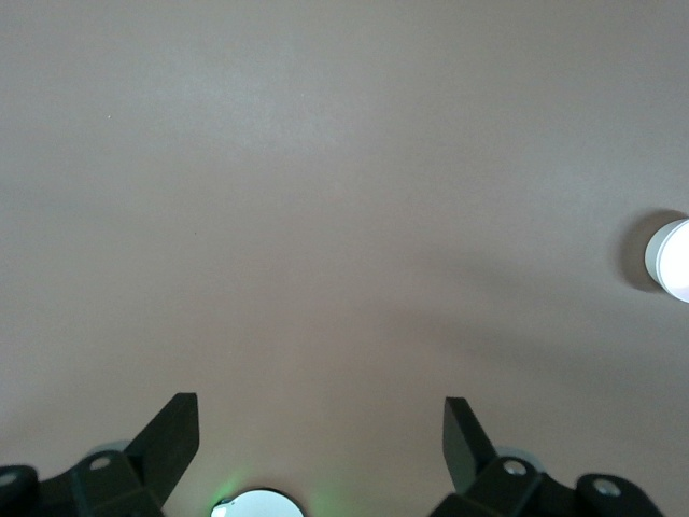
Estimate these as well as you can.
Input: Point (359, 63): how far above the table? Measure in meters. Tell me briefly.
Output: It's 0.000m up.
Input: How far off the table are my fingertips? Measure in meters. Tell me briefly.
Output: I'd estimate 0.458m.
